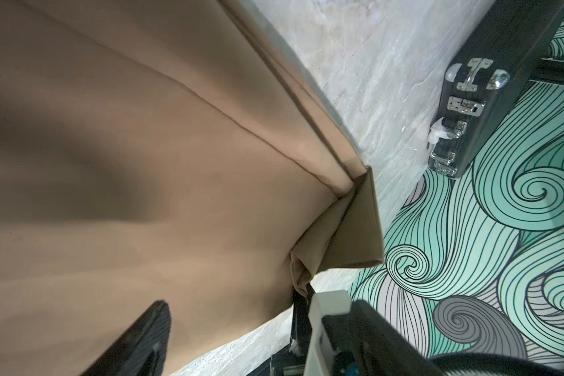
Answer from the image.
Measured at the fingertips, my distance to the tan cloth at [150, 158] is 3 in.
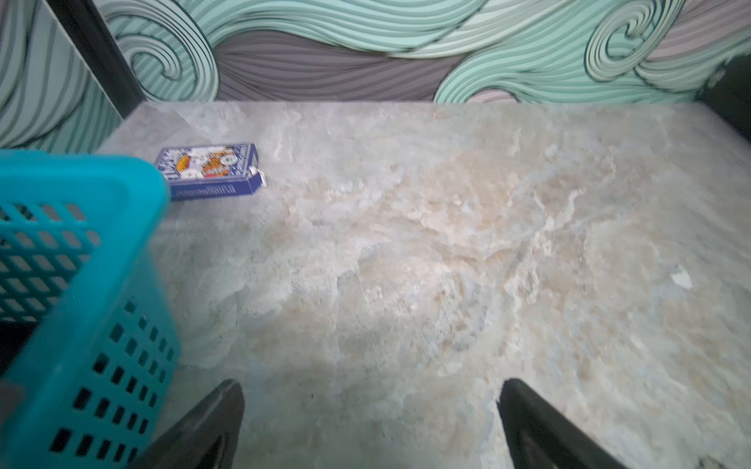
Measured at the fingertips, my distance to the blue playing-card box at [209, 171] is 9 in.
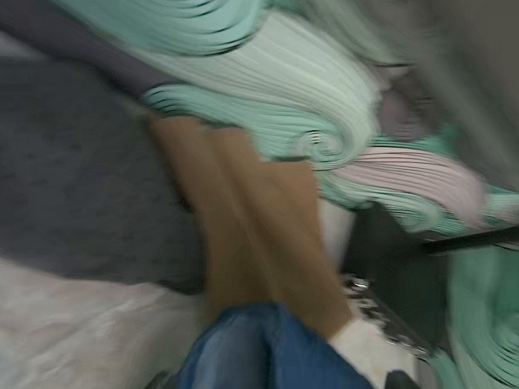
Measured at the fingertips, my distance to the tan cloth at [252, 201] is 14 in.
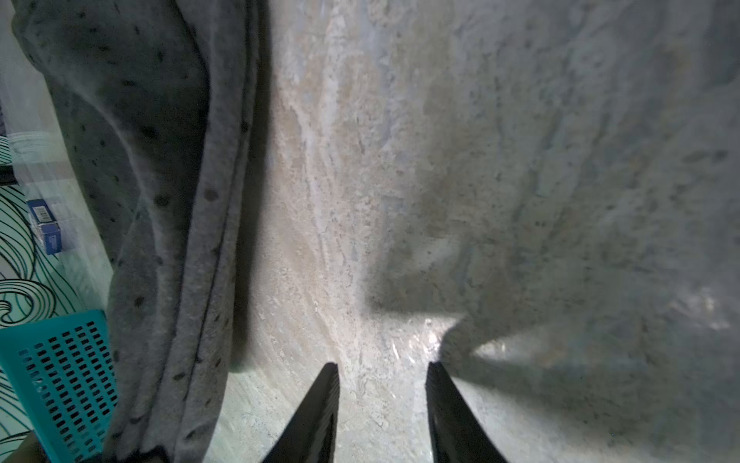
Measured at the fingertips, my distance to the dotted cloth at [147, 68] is 6 in.
